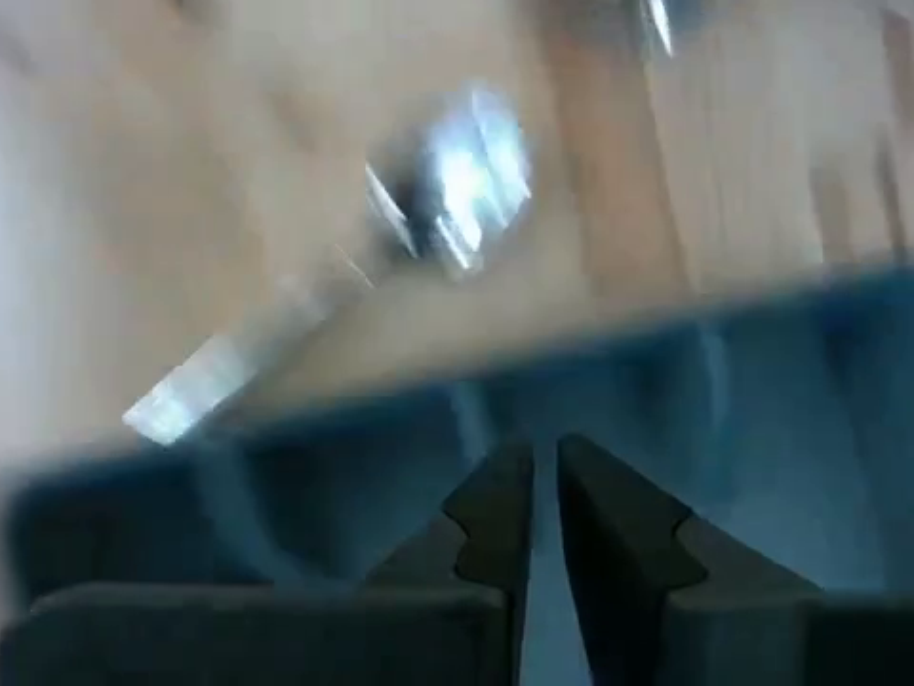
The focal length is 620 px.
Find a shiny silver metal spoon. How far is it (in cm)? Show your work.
Pixel: (446, 206)
Edge pixels: (154, 440), (522, 137)
Span in pixels = √((522 − 154)² + (440 − 137)²) = 477 px
Real span ≈ 15.1 cm
Depth = focal length × real span / span in pixels = 620 × 15.1 / 477 = 19.6 cm
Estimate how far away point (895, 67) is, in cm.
20.1
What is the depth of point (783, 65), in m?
0.20
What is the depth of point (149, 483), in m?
0.19
